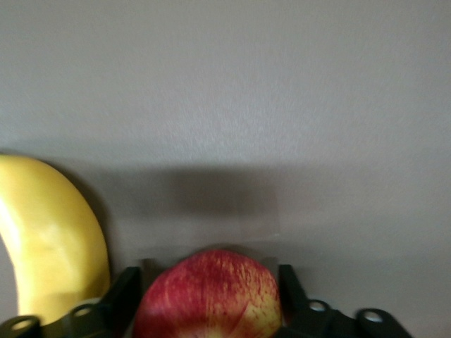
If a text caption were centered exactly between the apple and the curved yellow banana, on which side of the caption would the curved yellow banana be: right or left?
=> left
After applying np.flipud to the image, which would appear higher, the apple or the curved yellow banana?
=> the apple
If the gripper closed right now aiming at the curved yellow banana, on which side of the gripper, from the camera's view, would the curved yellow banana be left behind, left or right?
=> left
